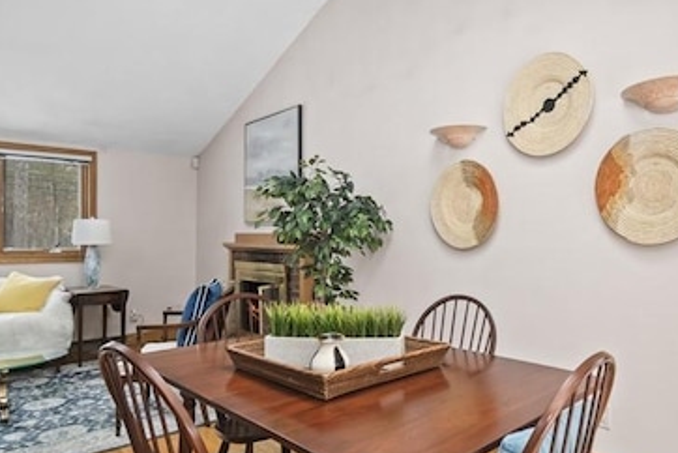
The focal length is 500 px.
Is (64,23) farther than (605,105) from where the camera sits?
Yes

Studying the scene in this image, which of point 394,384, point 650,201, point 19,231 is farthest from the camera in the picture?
point 19,231

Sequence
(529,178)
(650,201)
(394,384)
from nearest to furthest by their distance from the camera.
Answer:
(394,384), (650,201), (529,178)

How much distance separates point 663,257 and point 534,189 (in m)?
0.74

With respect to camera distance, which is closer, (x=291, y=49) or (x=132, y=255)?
(x=291, y=49)

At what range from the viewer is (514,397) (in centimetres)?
138

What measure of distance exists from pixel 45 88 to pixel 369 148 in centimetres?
293

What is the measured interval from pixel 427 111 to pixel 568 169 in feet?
3.64

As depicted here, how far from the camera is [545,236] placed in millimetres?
2441

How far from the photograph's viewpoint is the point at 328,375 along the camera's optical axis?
1423 mm

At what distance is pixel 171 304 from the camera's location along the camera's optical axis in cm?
624

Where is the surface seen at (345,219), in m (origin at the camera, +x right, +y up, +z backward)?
(0.07, 0.04, -3.25)

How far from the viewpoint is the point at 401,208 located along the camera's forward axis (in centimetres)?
336

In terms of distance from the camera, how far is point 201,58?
4674 millimetres

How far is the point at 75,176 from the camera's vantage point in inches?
229

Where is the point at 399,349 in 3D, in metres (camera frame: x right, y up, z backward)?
(0.22, -0.41, -1.65)

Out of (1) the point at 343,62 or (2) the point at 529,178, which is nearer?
(2) the point at 529,178

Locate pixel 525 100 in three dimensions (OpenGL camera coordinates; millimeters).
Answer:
(1011, 678, -2539)

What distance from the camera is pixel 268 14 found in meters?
4.29

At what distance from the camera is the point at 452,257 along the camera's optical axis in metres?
2.97

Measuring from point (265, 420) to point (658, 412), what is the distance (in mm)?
1781

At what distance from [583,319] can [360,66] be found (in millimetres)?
2463

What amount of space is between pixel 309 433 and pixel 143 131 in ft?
16.5
